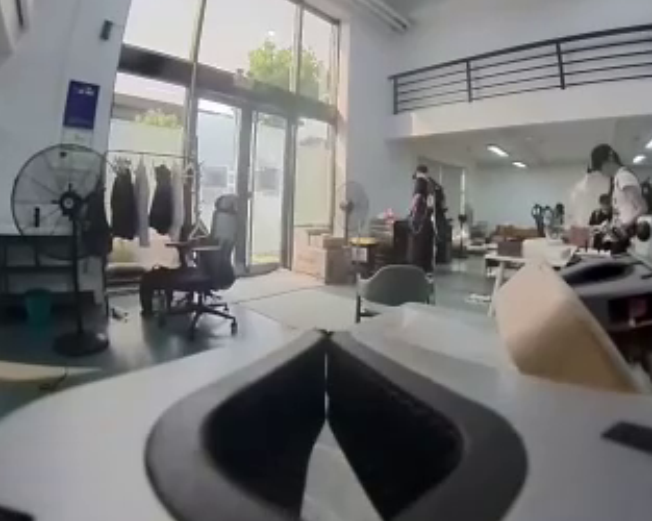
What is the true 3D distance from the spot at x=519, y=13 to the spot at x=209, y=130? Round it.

~17 feet

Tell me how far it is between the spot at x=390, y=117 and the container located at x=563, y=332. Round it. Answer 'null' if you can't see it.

It comes to 20 feet.

